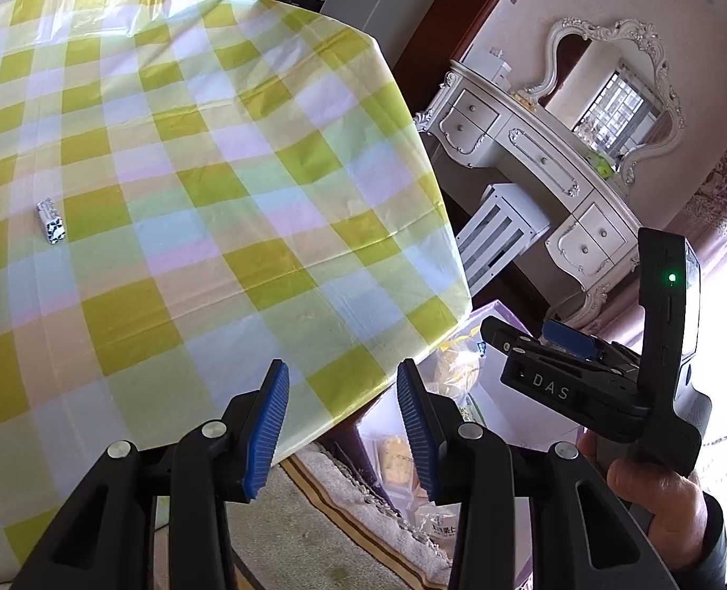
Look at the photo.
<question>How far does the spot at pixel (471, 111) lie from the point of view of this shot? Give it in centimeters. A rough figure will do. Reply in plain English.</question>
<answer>118cm from the camera.</answer>
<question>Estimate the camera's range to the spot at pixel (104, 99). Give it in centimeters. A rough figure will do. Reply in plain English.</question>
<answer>Somewhere near 25cm.</answer>
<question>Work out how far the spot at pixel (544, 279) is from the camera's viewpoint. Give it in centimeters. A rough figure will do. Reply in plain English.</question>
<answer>167cm from the camera.</answer>
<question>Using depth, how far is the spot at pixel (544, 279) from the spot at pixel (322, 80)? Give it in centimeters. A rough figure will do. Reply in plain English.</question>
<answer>It's about 173cm.</answer>
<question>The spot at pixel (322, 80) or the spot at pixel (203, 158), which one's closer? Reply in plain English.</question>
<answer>Should be the spot at pixel (203, 158).</answer>
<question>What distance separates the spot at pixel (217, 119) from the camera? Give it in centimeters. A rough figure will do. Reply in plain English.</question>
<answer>It's about 31cm away.</answer>
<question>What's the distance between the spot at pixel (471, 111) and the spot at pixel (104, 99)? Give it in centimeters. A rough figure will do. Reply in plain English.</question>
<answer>Roughly 133cm in a straight line.</answer>
